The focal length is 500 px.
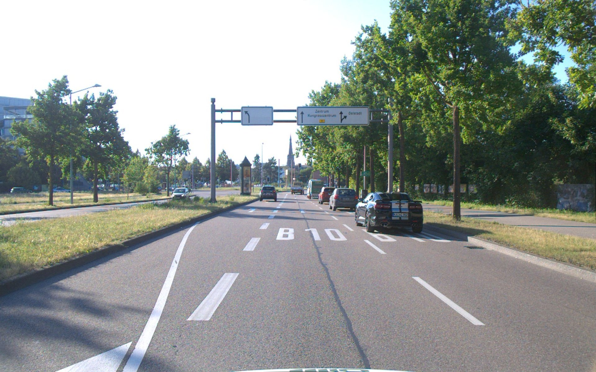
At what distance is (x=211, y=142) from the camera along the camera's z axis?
34.6 m

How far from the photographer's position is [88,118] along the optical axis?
4863 cm

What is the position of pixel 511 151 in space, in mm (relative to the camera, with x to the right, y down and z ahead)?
(13399, -1933, 32243)

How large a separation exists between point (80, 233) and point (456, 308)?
987cm

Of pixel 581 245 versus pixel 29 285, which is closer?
pixel 29 285

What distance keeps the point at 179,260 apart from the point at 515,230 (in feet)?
35.9

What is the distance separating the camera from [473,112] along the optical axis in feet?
61.5

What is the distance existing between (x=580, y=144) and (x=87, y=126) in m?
36.3

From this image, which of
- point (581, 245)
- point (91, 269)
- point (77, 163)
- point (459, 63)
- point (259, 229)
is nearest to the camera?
point (91, 269)

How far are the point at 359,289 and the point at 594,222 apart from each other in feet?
46.0

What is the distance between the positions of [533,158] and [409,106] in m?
10.8

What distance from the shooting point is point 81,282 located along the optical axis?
7.67 metres

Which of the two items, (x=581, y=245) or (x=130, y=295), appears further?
(x=581, y=245)

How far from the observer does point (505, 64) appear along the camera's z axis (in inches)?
681

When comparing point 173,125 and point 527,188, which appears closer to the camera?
point 527,188

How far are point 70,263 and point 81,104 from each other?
152 feet

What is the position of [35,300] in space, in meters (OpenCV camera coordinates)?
(-3.47, 1.46, 6.52)

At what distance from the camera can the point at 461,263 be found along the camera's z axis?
33.0 ft

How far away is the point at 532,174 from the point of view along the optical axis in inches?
1310

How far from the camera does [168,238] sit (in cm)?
1392

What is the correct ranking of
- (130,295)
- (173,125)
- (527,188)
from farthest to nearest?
1. (173,125)
2. (527,188)
3. (130,295)

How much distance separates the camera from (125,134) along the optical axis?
50206 millimetres

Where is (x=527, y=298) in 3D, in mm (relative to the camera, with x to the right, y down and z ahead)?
(3132, 1531, 6975)
